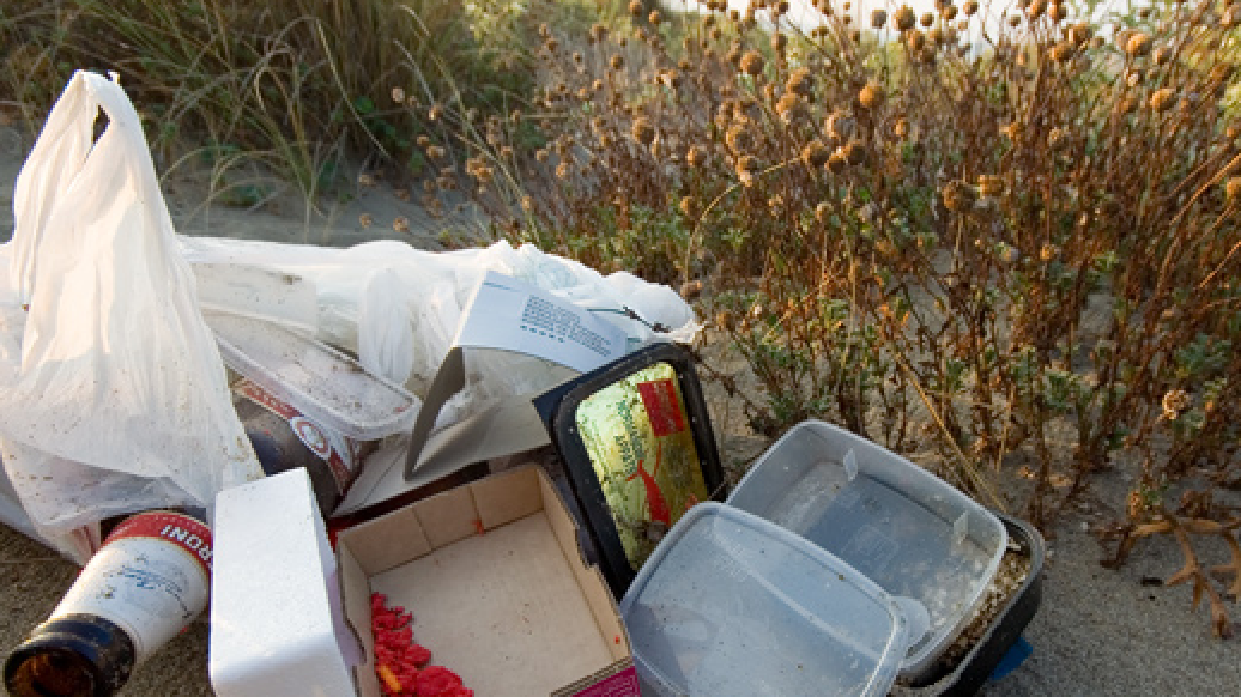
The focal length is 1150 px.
estimated depth of the plastic lid at x=763, y=640: 61.2cm
distance from camera to the clear plastic container at x=882, y=528: 68.7cm
camera-nearest of the white styrofoam box at x=293, y=669 and the crumpled plastic bag at x=85, y=331: the white styrofoam box
